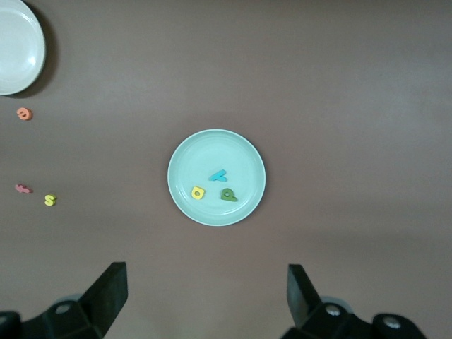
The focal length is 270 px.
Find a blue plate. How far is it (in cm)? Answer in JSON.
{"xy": [215, 169], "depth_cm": 56.8}
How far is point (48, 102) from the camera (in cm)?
58.2
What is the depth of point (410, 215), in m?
0.554
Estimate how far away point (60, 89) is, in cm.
57.6
